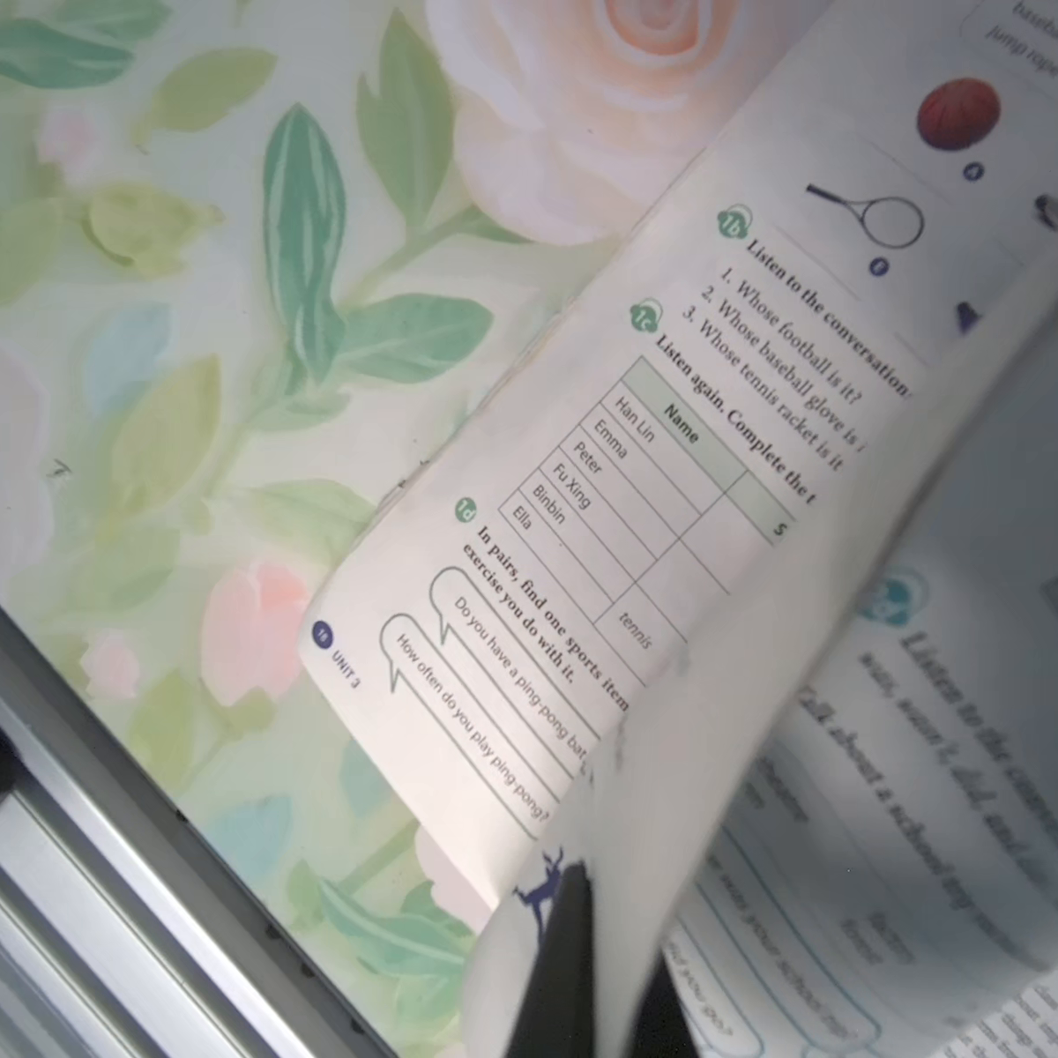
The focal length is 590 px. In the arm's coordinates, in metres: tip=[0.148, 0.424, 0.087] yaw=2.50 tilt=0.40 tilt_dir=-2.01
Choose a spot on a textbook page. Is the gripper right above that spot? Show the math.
Textbook page: pixel (936, 130)
Where the gripper would land: (601, 726)
Error right in the picture ≈ 0.079 m
Error up in the picture ≈ 0.138 m
Picture right, in the arm's axes = (cos(yaw), sin(yaw)) = (cos(2.50), sin(2.50)) = (-0.801, 0.598)
Picture up, in the arm's axes = (-sin(yaw), cos(yaw)) = (-0.598, -0.801)
Move = error right × picture right + error up × picture up = 0.079 × (-0.801, 0.598) + 0.138 × (-0.598, -0.801) = (-0.146, -0.063) m
Goal = tip + move = (0.148, 0.424) + (-0.146, -0.063) = (0.002, 0.361) m
Length of the move = √((-0.146)² + (-0.063)²) = 0.159 m
Lined up (within 0.02 m)? 0.159 ≥ 0.02, so no
